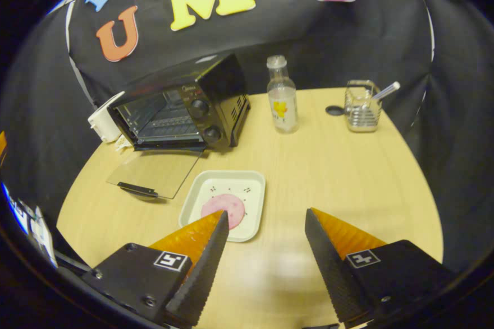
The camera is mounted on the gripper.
What distance is the bottle seen at x=280, y=87 from the camera at?
Answer: Around 345 millimeters.
I'm about to grab the bottle seen at x=280, y=87. How wide is it?
Answer: Around 59 millimeters, I'd say.
Report the depth value at the white dish seen at x=215, y=182.
Answer: I'd estimate 344 millimeters.
